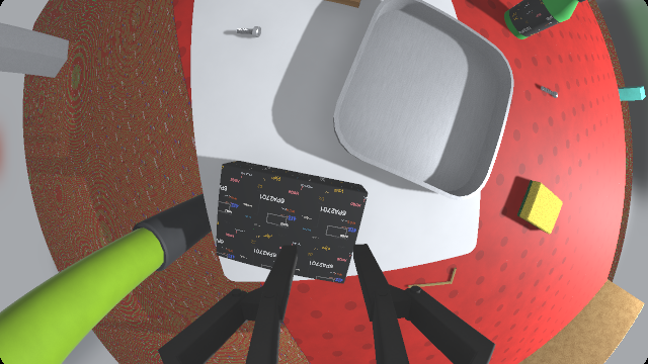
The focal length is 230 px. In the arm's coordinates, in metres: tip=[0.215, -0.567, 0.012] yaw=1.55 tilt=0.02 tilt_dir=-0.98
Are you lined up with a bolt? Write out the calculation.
Bolt: pixel (249, 31)
Going straight down, the gripper lands at: (326, 210)
Gap right in the image ≈ -0.098 m
Gap up in the image ≈ 0.225 m
Image right, in the arm's axes = (cos(yaw), sin(yaw)) = (cos(1.55), sin(1.55)) = (0.021, 1.000)
Image up, in the arm's axes = (-sin(yaw), cos(yaw)) = (-1.000, 0.021)
Move = gap right × image right + gap up × image up = -0.098 × (0.021, 1.000) + 0.225 × (-1.000, 0.021) = (-0.227, -0.093) m
New position = tip + move = (0.215, -0.567) + (-0.227, -0.093) = (-0.012, -0.660) m
Distance to move = √((-0.227)² + (-0.093)²) = 0.245 m
Lined up (within 0.02 m)? 0.245 ≥ 0.02, so no
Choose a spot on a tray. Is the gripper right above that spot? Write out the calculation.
Tray: pixel (425, 99)
Going straight down, the gripper lands at: (326, 210)
Gap right in the image ≈ 0.130 m
Gap up in the image ≈ 0.130 m
Image right, in the arm's axes = (cos(yaw), sin(yaw)) = (cos(1.55), sin(1.55)) = (0.021, 1.000)
Image up, in the arm's axes = (-sin(yaw), cos(yaw)) = (-1.000, 0.021)
Move = gap right × image right + gap up × image up = 0.130 × (0.021, 1.000) + 0.130 × (-1.000, 0.021) = (-0.127, 0.133) m
New position = tip + move = (0.215, -0.567) + (-0.127, 0.133) = (0.088, -0.434) m
Distance to move = √((-0.127)² + 0.133²) = 0.184 m
Lined up (within 0.02 m)? 0.184 ≥ 0.02, so no
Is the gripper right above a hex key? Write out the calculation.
Hex key: pixel (438, 283)
Going straight down, the gripper lands at: (326, 210)
Gap right in the image ≈ 0.177 m
Gap up in the image ≈ -0.143 m
Image right, in the arm's axes = (cos(yaw), sin(yaw)) = (cos(1.55), sin(1.55)) = (0.021, 1.000)
Image up, in the arm's axes = (-sin(yaw), cos(yaw)) = (-1.000, 0.021)
Move = gap right × image right + gap up × image up = 0.177 × (0.021, 1.000) + (-0.143) × (-1.000, 0.021) = (0.147, 0.174) m
New position = tip + move = (0.215, -0.567) + (0.147, 0.174) = (0.362, -0.393) m
Distance to move = √(0.147² + 0.174²) = 0.228 m
Lined up (within 0.02 m)? 0.228 ≥ 0.02, so no
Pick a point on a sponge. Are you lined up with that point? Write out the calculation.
Sponge: pixel (540, 206)
Going straight down, the gripper lands at: (326, 210)
Gap right in the image ≈ 0.358 m
Gap up in the image ≈ -0.020 m
Image right, in the arm's axes = (cos(yaw), sin(yaw)) = (cos(1.55), sin(1.55)) = (0.021, 1.000)
Image up, in the arm's axes = (-sin(yaw), cos(yaw)) = (-1.000, 0.021)
Move = gap right × image right + gap up × image up = 0.358 × (0.021, 1.000) + (-0.020) × (-1.000, 0.021) = (0.028, 0.358) m
New position = tip + move = (0.215, -0.567) + (0.028, 0.358) = (0.243, -0.209) m
Distance to move = √(0.028² + 0.358²) = 0.359 m
Lined up (within 0.02 m)? 0.359 ≥ 0.02, so no
